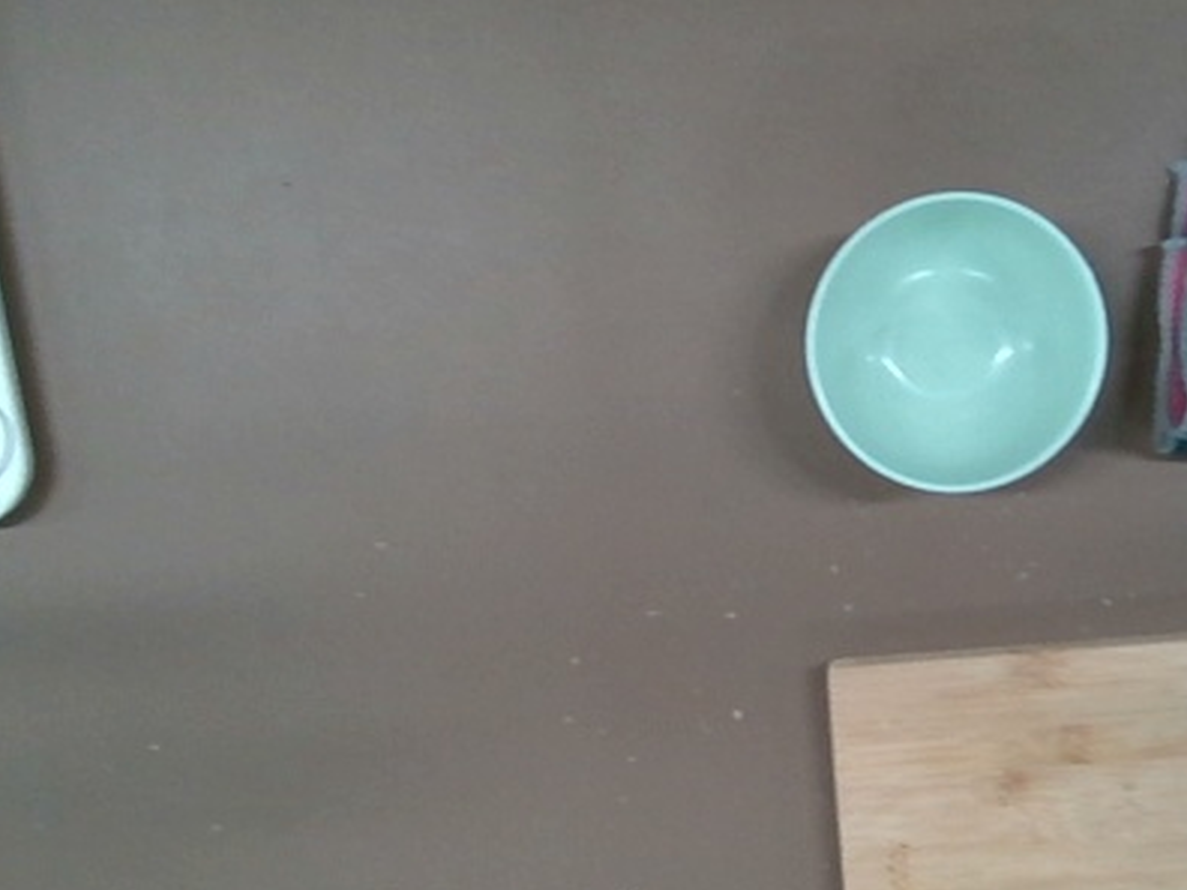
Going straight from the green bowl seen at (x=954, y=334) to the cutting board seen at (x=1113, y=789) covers 0.220 m.
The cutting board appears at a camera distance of 0.530 m.
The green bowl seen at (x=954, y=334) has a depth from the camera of 0.503 m.
